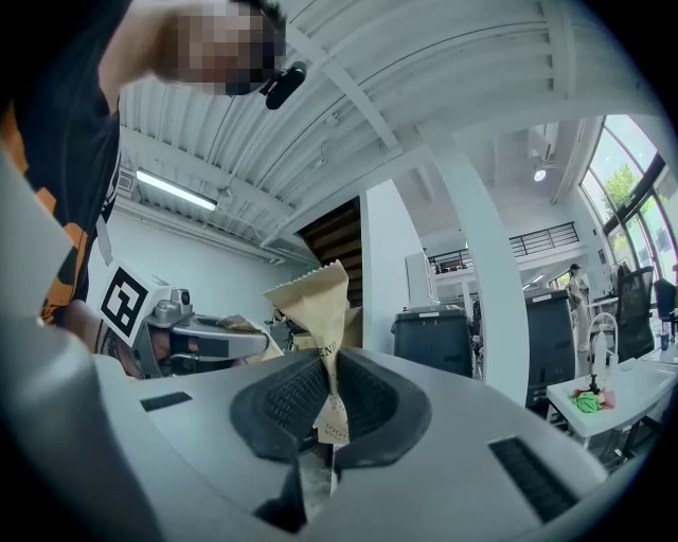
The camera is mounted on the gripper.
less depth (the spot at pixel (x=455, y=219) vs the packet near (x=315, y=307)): packet near (x=315, y=307)
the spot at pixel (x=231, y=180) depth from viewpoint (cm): 152
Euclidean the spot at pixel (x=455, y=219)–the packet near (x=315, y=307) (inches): 276
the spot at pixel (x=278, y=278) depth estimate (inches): 150
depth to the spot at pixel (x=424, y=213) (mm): 5437
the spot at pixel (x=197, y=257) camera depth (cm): 252
